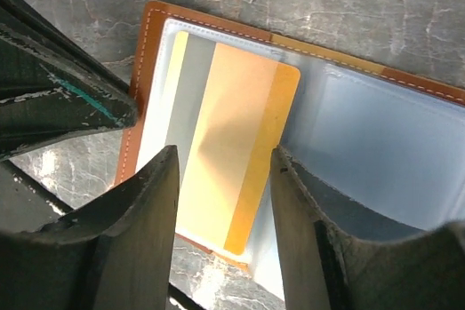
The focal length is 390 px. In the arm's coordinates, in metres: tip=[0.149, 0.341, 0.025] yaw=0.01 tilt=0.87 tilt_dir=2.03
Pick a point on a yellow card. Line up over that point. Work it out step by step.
Yellow card: at (237, 135)
Where the gripper would land: (235, 147)
Error right in the picture ≈ 0.001 m
Error up in the picture ≈ 0.005 m
Picture right, in the arm's axes = (cos(yaw), sin(yaw)) = (cos(0.01), sin(0.01)) = (1.000, 0.010)
Picture up, in the arm's axes = (-sin(yaw), cos(yaw)) = (-0.010, 1.000)
Move = error right * picture right + error up * picture up = 0.001 * (1.000, 0.010) + 0.005 * (-0.010, 1.000) = (0.001, 0.005) m
New position = tip + move = (0.149, 0.341) + (0.001, 0.005) = (0.150, 0.346) m
Length of the move = sqrt(0.001^2 + 0.005^2) = 0.005 m
Lined up before moving (within 0.02 m)? 0.005 < 0.02, so yes
